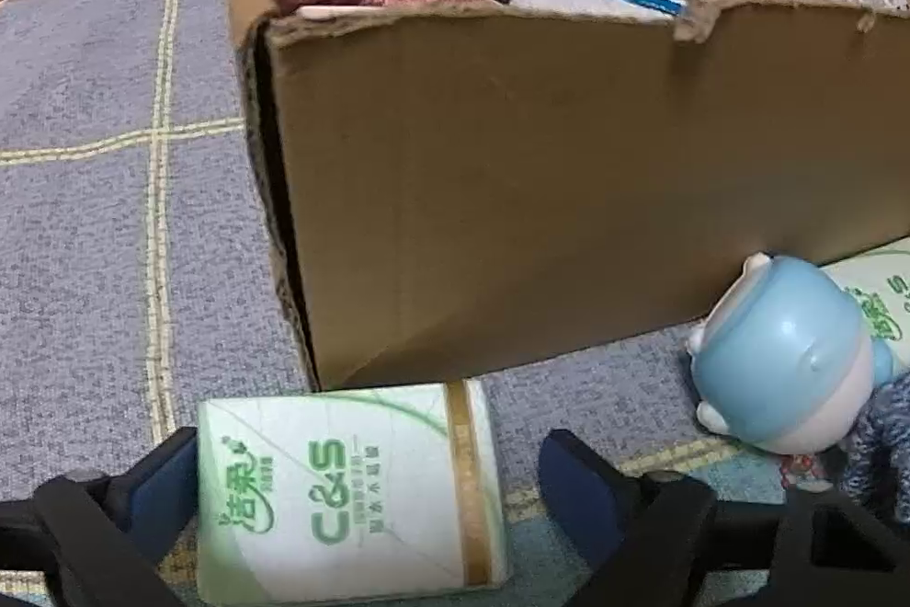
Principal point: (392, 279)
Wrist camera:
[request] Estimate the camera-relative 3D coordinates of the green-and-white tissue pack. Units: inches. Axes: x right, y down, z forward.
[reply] (-0.2, 1.7, 5.3)
